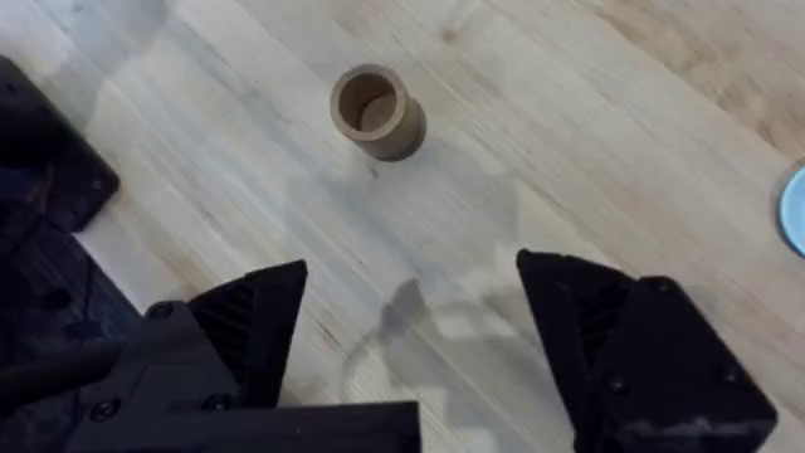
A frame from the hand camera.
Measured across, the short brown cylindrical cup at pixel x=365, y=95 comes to 53 mm.
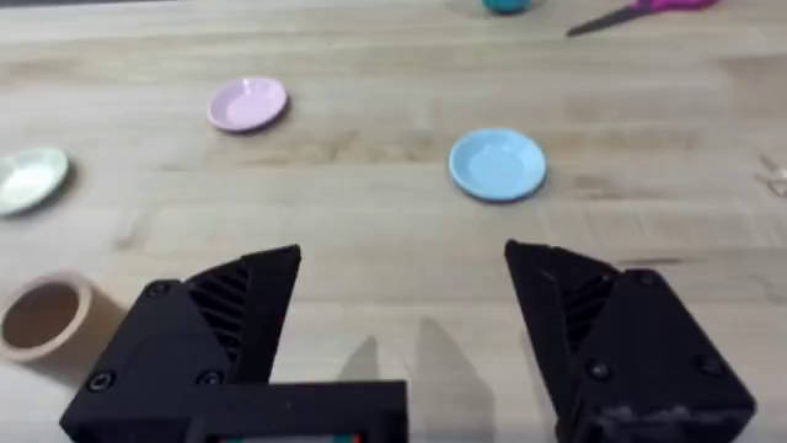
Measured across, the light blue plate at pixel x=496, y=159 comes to 79 mm.
